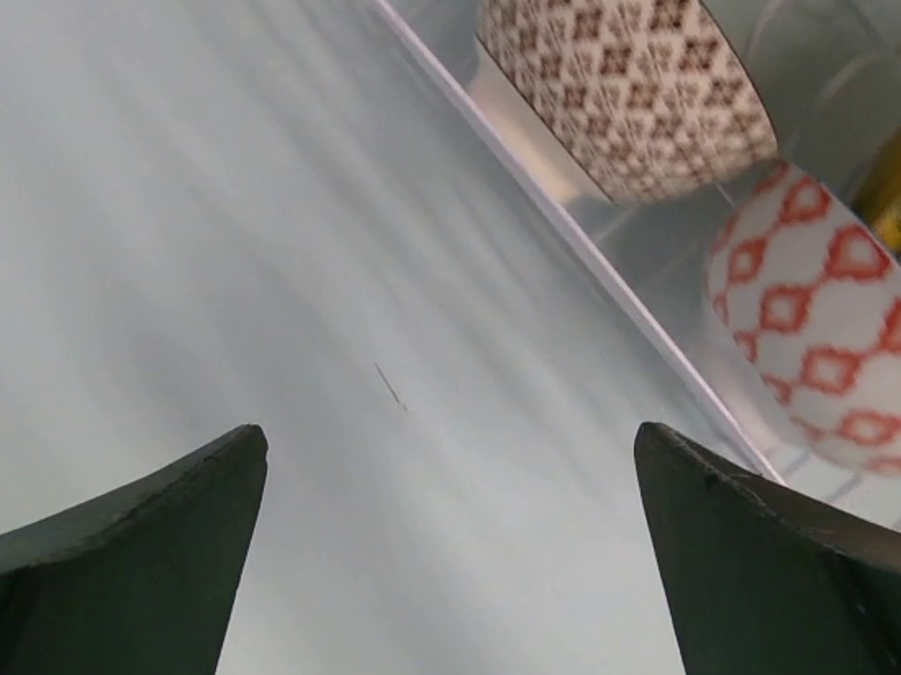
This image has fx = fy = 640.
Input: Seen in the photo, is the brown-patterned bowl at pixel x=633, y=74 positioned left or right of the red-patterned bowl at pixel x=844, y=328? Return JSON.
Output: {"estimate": "left"}
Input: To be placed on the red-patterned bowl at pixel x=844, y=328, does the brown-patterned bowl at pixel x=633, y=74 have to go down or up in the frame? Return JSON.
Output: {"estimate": "down"}
